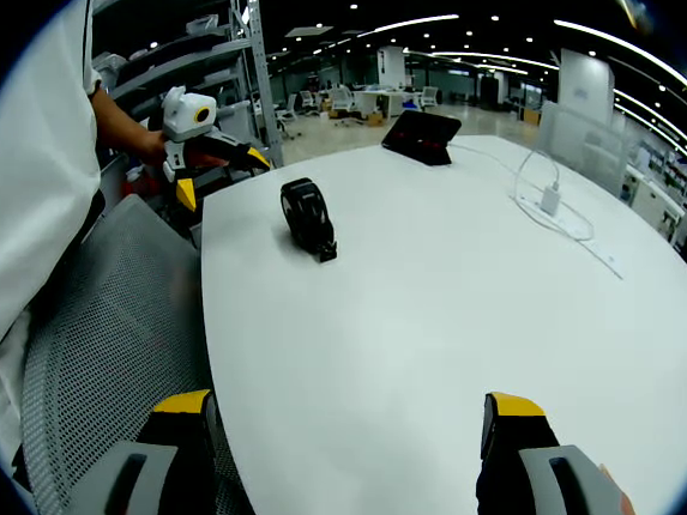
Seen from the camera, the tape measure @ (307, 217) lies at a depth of 12.3in.
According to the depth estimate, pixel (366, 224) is 14.6in from the camera.
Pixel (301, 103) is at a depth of 180.8in.
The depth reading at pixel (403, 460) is 5.5in.
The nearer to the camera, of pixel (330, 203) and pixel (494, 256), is pixel (494, 256).
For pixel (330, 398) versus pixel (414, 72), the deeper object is pixel (414, 72).
